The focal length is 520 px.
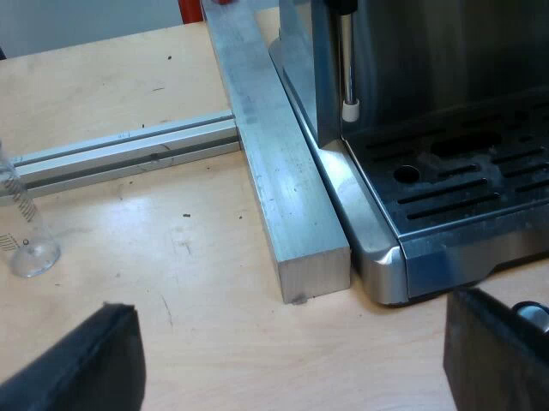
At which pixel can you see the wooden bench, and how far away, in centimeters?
[171,283], 40.7 centimeters

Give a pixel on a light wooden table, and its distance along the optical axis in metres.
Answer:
(206, 291), 0.399 metres

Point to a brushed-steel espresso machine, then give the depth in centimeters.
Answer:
[382,249], 34.1 centimeters

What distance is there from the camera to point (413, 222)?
1.147 feet

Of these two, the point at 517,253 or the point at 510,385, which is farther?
the point at 517,253

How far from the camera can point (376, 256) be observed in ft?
1.118

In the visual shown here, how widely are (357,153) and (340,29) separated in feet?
0.312

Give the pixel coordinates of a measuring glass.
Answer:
[26,247]

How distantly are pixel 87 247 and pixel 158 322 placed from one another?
4.21 inches

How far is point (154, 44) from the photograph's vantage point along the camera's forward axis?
2.188 ft

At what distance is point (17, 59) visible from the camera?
2.219ft

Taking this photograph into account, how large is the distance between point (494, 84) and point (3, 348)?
1.403 feet

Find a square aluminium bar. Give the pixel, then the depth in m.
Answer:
(278, 180), 0.400 m

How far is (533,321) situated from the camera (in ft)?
0.919

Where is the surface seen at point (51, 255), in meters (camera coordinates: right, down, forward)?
(-0.189, 0.030, 0.431)

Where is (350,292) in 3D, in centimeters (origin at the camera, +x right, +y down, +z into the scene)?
(5.1, 5.5, 38.4)

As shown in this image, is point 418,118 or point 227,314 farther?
point 418,118

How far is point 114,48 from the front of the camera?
0.670 m

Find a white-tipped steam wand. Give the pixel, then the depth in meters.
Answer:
[346, 68], 0.371 meters

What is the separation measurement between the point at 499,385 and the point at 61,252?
1.359 feet

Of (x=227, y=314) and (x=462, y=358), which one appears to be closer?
(x=462, y=358)

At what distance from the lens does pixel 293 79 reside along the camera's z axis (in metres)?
0.479

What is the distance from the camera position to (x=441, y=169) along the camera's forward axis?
0.381m
